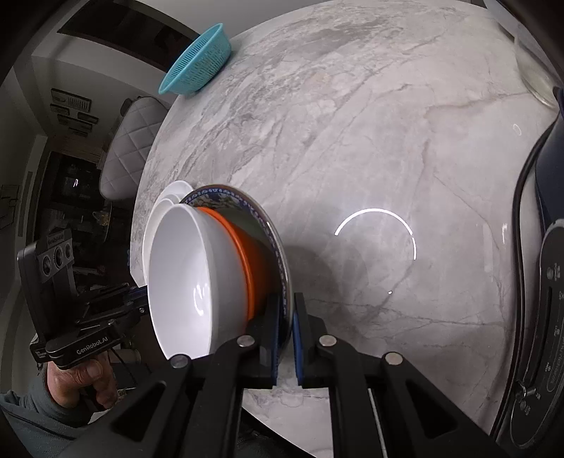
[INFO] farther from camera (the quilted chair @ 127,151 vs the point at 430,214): The quilted chair @ 127,151.
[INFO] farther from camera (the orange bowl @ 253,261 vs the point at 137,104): The point at 137,104.
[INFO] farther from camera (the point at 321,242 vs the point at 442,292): The point at 321,242.
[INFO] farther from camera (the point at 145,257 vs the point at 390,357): The point at 145,257.
